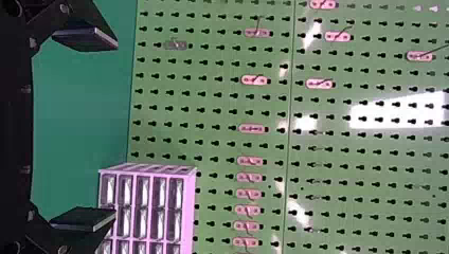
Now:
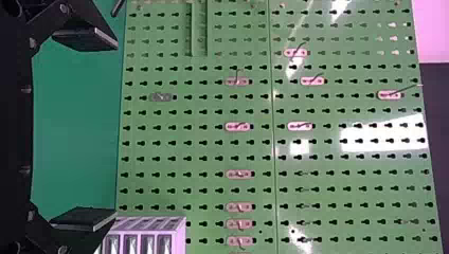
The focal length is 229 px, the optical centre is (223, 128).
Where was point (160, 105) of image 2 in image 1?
[175, 53]
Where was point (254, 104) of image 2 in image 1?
[273, 58]
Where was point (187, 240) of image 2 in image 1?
[197, 190]
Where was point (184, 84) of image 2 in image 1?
[201, 32]
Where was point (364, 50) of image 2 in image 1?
[399, 5]
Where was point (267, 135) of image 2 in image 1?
[284, 92]
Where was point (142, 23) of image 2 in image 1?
out of view
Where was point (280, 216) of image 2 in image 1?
[290, 173]
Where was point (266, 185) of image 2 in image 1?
[279, 142]
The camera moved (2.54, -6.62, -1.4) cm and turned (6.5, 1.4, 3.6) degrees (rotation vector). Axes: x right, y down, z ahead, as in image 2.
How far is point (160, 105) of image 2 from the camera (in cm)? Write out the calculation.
Match in image 1: (175, 53)
Lens distortion: small
With the camera's turn undone = (175, 53) rotated by (-6.5, -1.4, -3.6) degrees = (167, 84)
Disparity in y = 84 - 105 = -21 px
Pixels from centre = 84 - 128 = -44 px
Depth = (focal length * move down - pixels from centre * move ahead) / disparity = (229 * (-6.62) - (-44) * (-1.4)) / (-21) = (-1515.98 - 61.6) / (-21) = -1577.58 / (-21) = 75.1 cm
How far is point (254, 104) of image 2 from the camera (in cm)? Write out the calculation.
Match in image 1: (273, 58)
Lens distortion: small
With the camera's turn undone = (273, 58) rotated by (-6.5, -1.4, -3.6) degrees = (262, 83)
Disparity in y = 83 - 104 = -21 px
Pixels from centre = 83 - 128 = -45 px
Depth = (focal length * move down - pixels from centre * move ahead) / disparity = (229 * (-6.62) - (-45) * (-1.4)) / (-21) = (-1515.98 - 63) / (-21) = -1578.98 / (-21) = 75.2 cm
